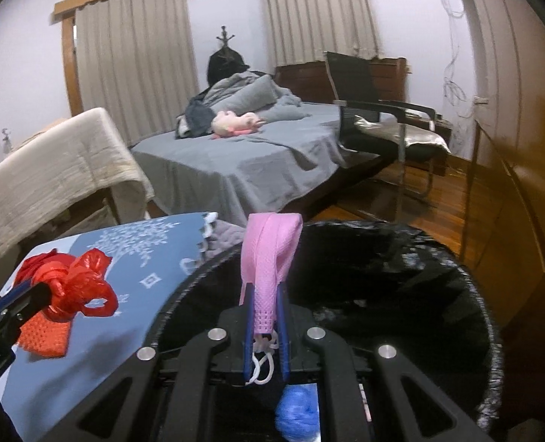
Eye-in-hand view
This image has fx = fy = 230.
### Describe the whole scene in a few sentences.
A black gripper holds a piece of pink fabric over a large black container that has a crumpled blue item inside. To the left is a table with a blue patterned cover and some red and orange fabric on it. Behind are a bed with grey bedding and a pink stuffed toy, a black chair, and curtains.

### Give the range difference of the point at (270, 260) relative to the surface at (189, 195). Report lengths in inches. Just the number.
-39.4

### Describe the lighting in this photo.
Bright indoor light, with a dark container interior

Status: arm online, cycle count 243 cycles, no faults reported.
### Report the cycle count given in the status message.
243 cycles

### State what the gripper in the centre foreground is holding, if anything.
It is holding a piece of pink fabric with thin white loops hanging below it.

